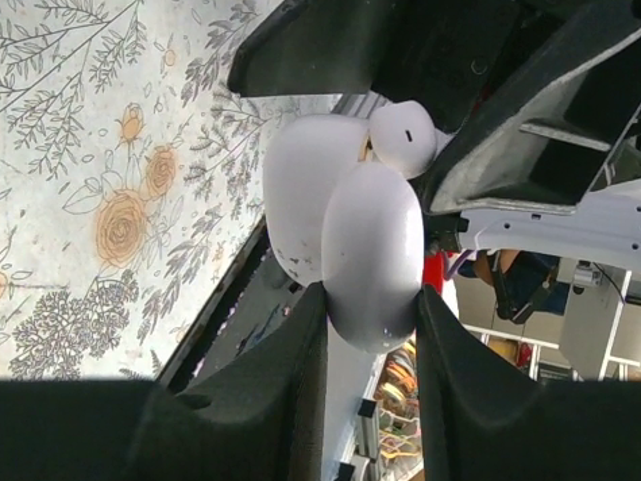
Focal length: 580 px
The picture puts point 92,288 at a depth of 311 mm.
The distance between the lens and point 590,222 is 480 mm.
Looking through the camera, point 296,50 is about 162 mm away.
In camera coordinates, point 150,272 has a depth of 354 mm.
